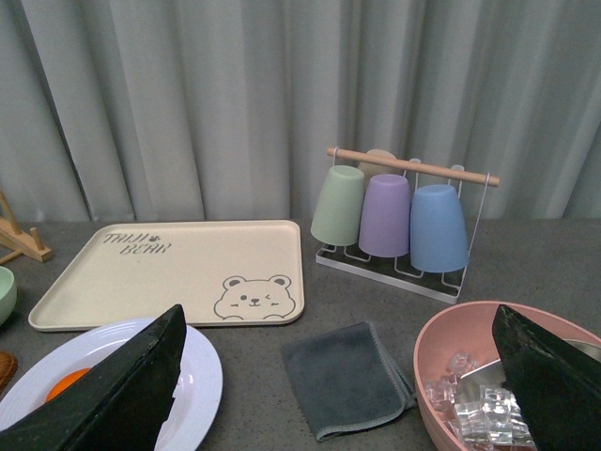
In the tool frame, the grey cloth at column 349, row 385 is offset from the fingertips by two inches right, eleven inches down and eight inches forward.
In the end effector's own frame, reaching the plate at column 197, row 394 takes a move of five inches left, eleven inches down and seven inches forward.
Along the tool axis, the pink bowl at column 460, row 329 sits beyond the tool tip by nine inches.
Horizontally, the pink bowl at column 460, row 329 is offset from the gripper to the right.
